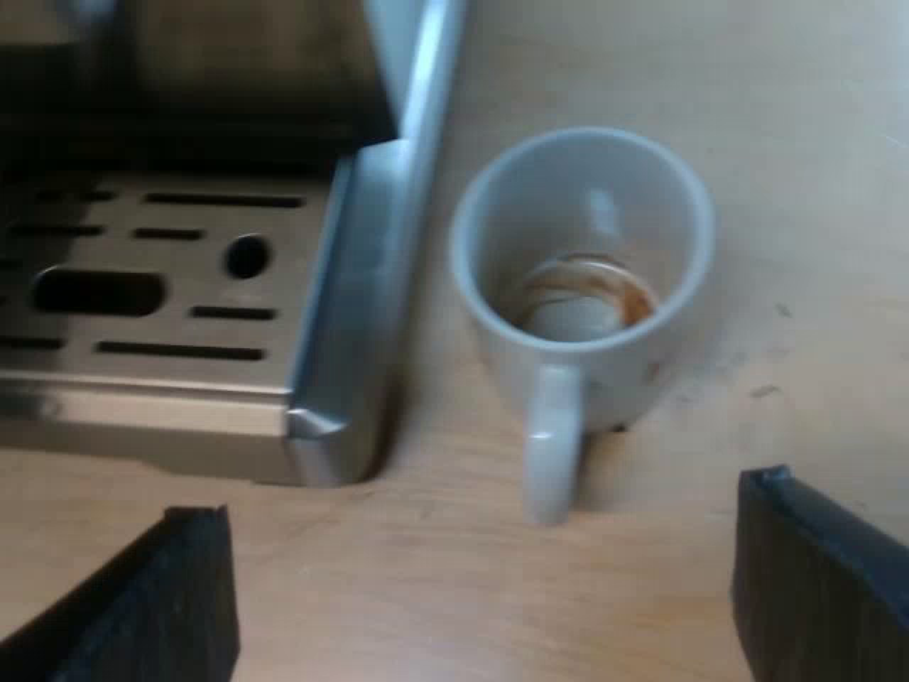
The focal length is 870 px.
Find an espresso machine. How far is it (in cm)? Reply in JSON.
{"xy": [216, 162], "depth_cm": 36.4}
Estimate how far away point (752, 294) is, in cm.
37.5
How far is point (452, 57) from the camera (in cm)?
42.7
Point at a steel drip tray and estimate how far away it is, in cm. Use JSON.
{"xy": [200, 326], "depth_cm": 33.4}
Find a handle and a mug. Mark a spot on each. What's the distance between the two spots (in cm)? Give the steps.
Handle: pixel (557, 408), depth ≈ 27.6 cm
Mug: pixel (601, 195), depth ≈ 33.0 cm
Difference across the image ≈ 8.1 cm
Depth difference = 33.0 - 27.6 = 5.4 cm
Total distance = √(difference across the image² + depth difference²) = √(8.1² + 5.4²) = 9.7 cm
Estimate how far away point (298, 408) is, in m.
0.32
